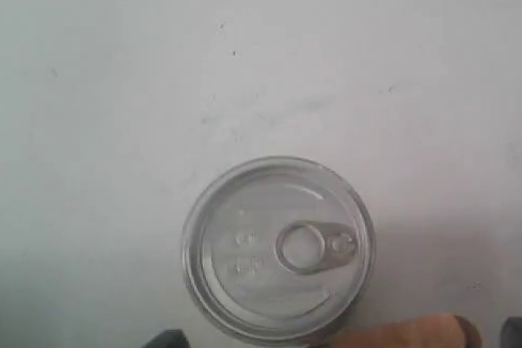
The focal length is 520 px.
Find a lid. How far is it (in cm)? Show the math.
Location: (278, 241)
Endpoints: (212, 319), (340, 178)
Span in the image = √((340 - 212)² + (319 - 178)²) = 190 px
Physical span ≈ 7.5 cm
Depth = focal length · physical span / span in the image = 520 · 7.5 / 190 = 20.5 cm
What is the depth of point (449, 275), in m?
0.32
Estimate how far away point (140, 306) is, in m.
0.31
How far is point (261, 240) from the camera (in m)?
0.21
